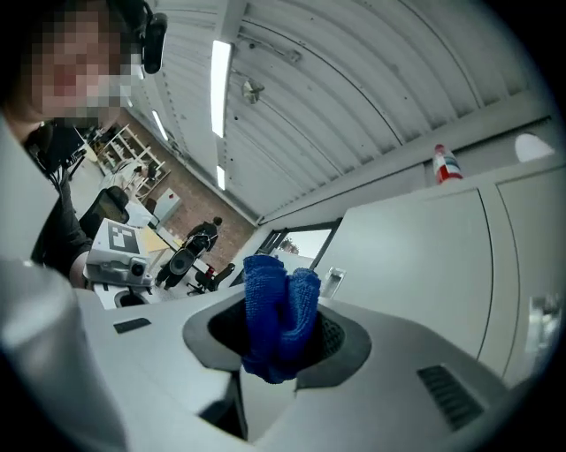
### Is the camera closer to the blue cloth near (278,317) than to the surface at (257,222)?
Yes.

### I want the one farther from the camera, the surface at (297,264) or the surface at (226,256).
surface at (226,256)

### Depth of the surface at (237,153) from the viewer (m)? Round it. Number only.
2.4

### Estimate depth: the surface at (179,230). (in m) Round it. Number only.
3.8

### Camera distance of the surface at (198,215) (m)? Round it. Number only.
4.1

### The surface at (199,196) is how far from the camera (m)? Round it. Number only.
4.2

